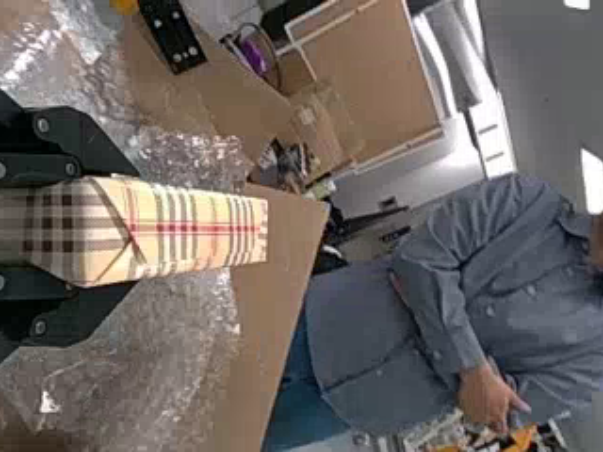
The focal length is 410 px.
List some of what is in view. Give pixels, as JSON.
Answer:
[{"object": "bubble wrap", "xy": [181, 368]}, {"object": "plaid box", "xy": [191, 226]}]

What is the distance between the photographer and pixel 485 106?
163.51 inches

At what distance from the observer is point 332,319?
822 millimetres

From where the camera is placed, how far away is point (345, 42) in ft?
10.506

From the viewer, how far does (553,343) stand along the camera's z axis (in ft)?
2.499

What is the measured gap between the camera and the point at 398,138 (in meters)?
3.668

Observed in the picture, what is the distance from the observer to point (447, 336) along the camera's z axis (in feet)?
2.318

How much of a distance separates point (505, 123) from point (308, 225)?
4841 mm

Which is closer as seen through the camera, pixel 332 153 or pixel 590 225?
pixel 590 225

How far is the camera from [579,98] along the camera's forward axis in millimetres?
3139

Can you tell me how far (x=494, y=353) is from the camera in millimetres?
789

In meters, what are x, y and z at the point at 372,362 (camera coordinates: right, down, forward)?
(0.137, 0.265, 0.792)

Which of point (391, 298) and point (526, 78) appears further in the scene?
point (526, 78)

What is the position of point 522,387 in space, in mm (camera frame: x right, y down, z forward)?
(417, 304, 763)

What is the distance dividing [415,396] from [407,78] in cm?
305.7

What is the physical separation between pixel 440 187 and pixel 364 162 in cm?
144.5

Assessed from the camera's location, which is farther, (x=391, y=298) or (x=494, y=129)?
(x=494, y=129)

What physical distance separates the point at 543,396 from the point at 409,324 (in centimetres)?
27.6
